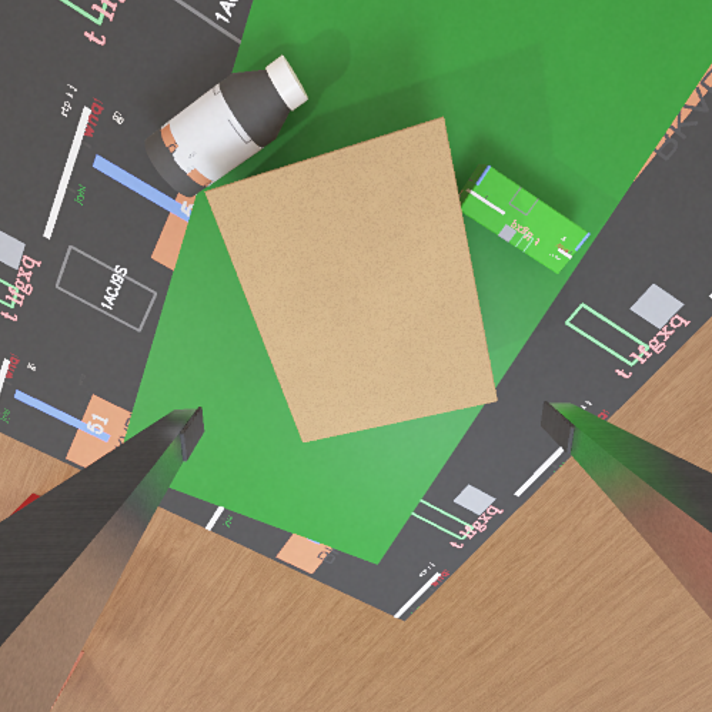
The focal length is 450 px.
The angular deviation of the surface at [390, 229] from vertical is 90°.
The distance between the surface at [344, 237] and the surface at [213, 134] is 4.3 in.
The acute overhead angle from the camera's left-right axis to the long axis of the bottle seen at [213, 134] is 31°.
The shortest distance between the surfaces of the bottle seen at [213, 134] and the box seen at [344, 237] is 0.3 in.
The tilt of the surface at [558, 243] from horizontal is 0°.
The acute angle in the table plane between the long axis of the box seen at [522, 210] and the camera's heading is 64°.
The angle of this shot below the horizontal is 65°.
